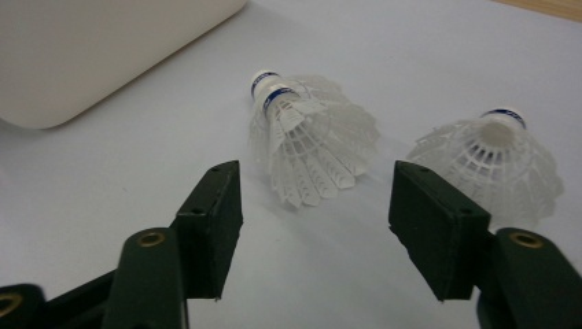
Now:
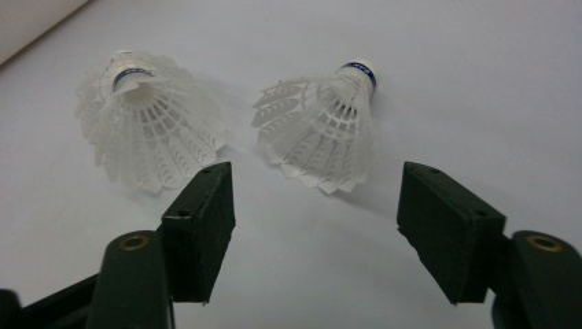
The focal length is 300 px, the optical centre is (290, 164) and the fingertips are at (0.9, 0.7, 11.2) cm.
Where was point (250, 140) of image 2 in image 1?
[386, 171]
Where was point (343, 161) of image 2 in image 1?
[488, 205]
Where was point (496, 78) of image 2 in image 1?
out of view
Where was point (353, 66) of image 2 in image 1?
[500, 112]
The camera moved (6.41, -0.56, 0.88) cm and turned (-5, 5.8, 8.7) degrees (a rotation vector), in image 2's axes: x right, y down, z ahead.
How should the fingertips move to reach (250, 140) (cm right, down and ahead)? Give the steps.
Match in image 1: (386, 171)
Lens distortion: small
Corrected for the turn = (386, 171) rotated by (5, -5.8, -8.7) degrees = (352, 133)
Shift in x = 352 - 250 = 102 px
Pixels from centre = 352 - 290 = 62 px
Depth = (focal length * move right - pixels from centre * move ahead) / shift = (300 * 6.41 - 62 * 0.88) / 102 = (1923 - 54.56) / 102 = 1868.44 / 102 = 18.3 cm
Right of the camera = (x - centre x) * depth / focal length = (250 - 290) * 18.3 / 300 = -2.4 cm
Down from the camera = (y - centre y) * depth / focal length = (140 - 164) * 18.3 / 300 = -1.5 cm
Offset = (right, down, depth) - fingertips = (-2.4, -1.5, 18.3) - (0.9, 0.7, 11.2) = (-3.3, -2.2, 7.1) cm
Between the fingers? no
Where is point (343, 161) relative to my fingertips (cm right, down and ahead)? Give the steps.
Match in image 1: (488, 205)
Lens distortion: small
Corrected for the turn = (488, 205) rotated by (5, -5.8, -8.7) degrees = (448, 151)
Shift in x = 448 - 343 = 105 px
Pixels from centre = 448 - 290 = 158 px
Depth = (focal length * move right - pixels from centre * move ahead) / shift = (300 * 6.41 - 158 * 0.88) / 105 = (1923 - 139.04) / 105 = 1783.96 / 105 = 17.0 cm
Right of the camera = (x - centre x) * depth / focal length = (343 - 290) * 17.0 / 300 = 3.0 cm
Down from the camera = (y - centre y) * depth / focal length = (161 - 164) * 17.0 / 300 = -0.2 cm
Offset = (right, down, depth) - fingertips = (3.0, -0.2, 17.0) - (0.9, 0.7, 11.2) = (2.1, -0.9, 5.8) cm
Between the fingers? no
